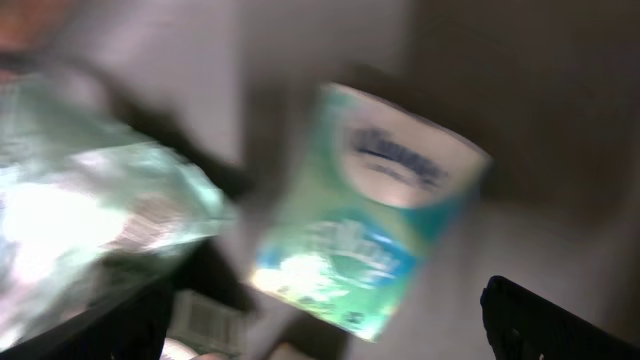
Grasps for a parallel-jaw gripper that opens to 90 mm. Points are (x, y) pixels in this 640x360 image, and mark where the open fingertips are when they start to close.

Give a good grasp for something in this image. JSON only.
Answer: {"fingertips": [[271, 163], [444, 243]]}

